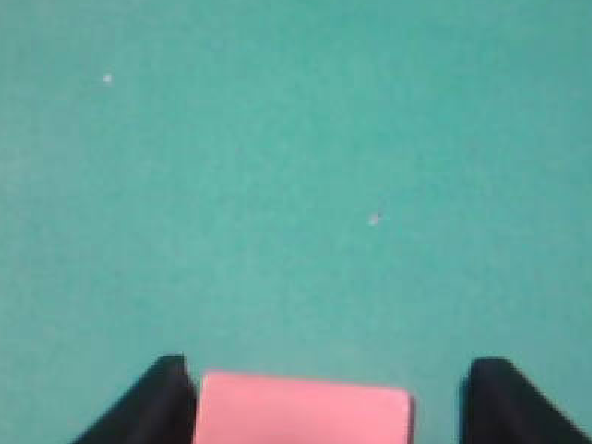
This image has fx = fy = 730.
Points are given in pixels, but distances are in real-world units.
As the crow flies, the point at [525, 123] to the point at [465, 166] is fifteen millimetres.
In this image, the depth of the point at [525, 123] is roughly one hundred forty-two millimetres.
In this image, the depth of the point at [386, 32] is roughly one hundred fifty-two millimetres.
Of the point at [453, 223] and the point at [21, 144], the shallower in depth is the point at [453, 223].
